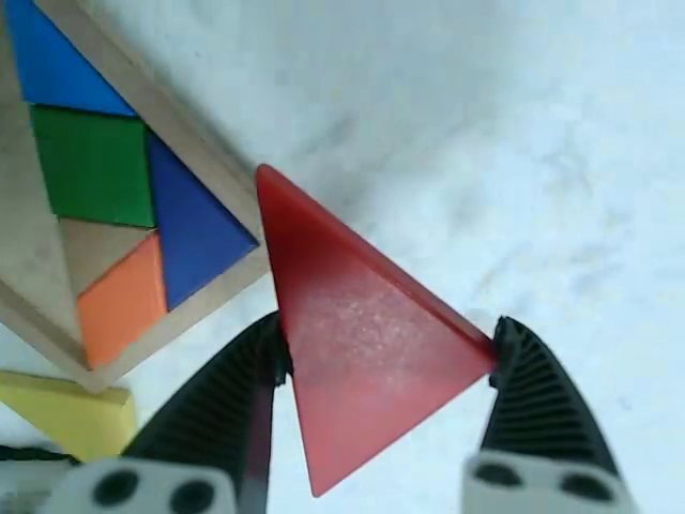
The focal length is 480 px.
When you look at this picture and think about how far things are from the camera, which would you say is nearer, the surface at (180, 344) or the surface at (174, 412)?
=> The surface at (174, 412), it seems.
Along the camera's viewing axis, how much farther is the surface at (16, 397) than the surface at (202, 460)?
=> Around 138mm deeper.
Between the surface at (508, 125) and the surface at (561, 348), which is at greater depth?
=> The more distant is the surface at (561, 348).
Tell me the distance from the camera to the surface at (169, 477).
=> The surface at (169, 477) sits about 72mm away.
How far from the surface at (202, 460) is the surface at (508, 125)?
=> That's roughly 128mm.
